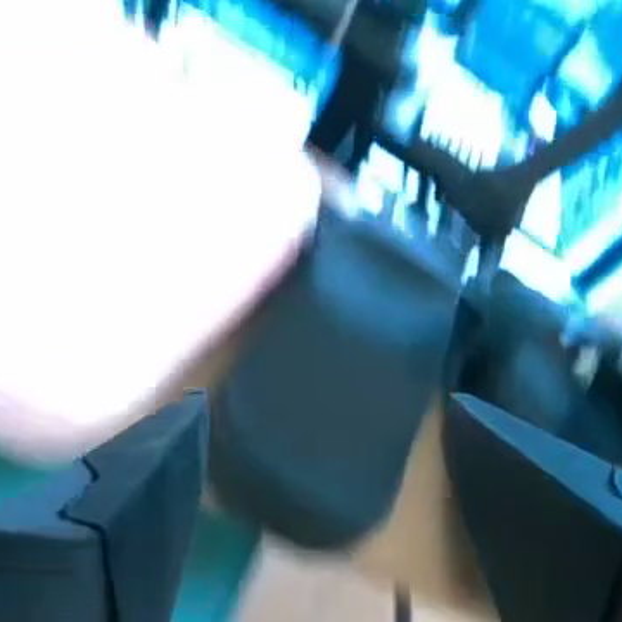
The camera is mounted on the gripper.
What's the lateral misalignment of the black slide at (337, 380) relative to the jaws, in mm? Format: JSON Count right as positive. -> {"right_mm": 12}
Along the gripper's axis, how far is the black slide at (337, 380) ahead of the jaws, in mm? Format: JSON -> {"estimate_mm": 72}
